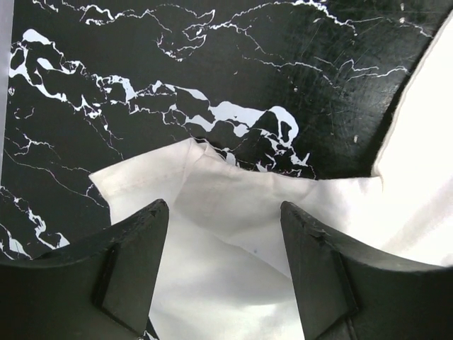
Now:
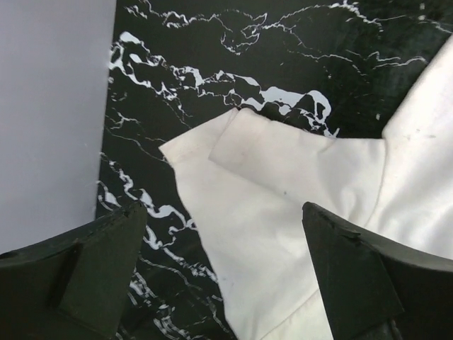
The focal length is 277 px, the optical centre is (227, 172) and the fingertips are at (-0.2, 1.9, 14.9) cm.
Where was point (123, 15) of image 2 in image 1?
[26, 6]
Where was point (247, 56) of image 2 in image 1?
[191, 63]
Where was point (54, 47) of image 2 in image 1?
out of view
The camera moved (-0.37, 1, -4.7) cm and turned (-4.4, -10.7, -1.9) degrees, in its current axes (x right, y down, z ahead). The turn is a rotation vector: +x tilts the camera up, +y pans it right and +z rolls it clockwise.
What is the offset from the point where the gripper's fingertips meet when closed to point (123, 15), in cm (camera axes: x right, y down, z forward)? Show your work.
Match in image 1: (26, 6)
Lens distortion: small
Without the rotation = (26, 6) rotated by (4.4, 10.7, 1.9) degrees = (94, -10)
Shift in x = 94 - 123 = -29 px
Pixels from centre = 94 - 227 = -133 px
Depth = (focal length × move right - pixels from centre × move ahead) / shift = (277 × (-0.37) - (-133) × (-4.7)) / (-29) = (-102.49 - 625.1) / (-29) = -727.59 / (-29) = 25.1 cm
Right of the camera ≈ -9.6 cm
Down from the camera ≈ -14.5 cm
Offset = (right, down, depth) - fingertips = (-9.6, -14.5, 25.1) - (-0.2, 1.9, 14.9) = (-9.4, -16.4, 10.2) cm
Would the fingertips close on that exact spot? no
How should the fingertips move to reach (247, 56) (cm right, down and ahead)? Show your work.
Match in image 1: (191, 63)
Lens distortion: small
Without the rotation = (191, 63) rotated by (4.4, 10.7, 1.9) degrees = (247, 38)
Shift in y = 38 - 56 = -18 px
Pixels from centre = 38 - 172 = -134 px
Depth = (focal length × move down - pixels from centre × move ahead) / shift = (277 × 1 - (-134) × (-4.7)) / (-18) = (277 - 629.8) / (-18) = -352.8 / (-18) = 19.6 cm
Right of the camera = (x - centre x) × depth / focal length = (247 - 227) × 19.6 / 277 = 1.4 cm
Down from the camera = (y - centre y) × depth / focal length = (56 - 172) × 19.6 / 277 = -8.2 cm
Offset = (right, down, depth) - fingertips = (1.4, -8.2, 19.6) - (-0.2, 1.9, 14.9) = (1.6, -10.1, 4.7) cm
Would the fingertips close on that exact spot? no
